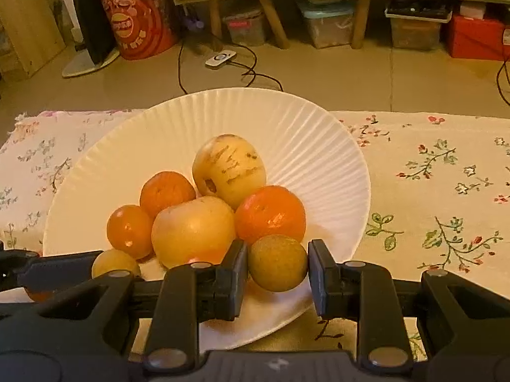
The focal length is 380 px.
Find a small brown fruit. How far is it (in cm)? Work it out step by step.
Pixel: (278, 262)
Opposite edges: (277, 235), (277, 292)
Span in the image = 292 − 235 = 57 px
Physical span ≈ 2.3 cm
Distance from the camera = focal length × physical span ÷ span in the image = 380 × 2.3 ÷ 57 = 15.3 cm
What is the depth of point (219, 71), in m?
1.068
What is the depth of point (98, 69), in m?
1.267
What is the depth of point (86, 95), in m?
1.144
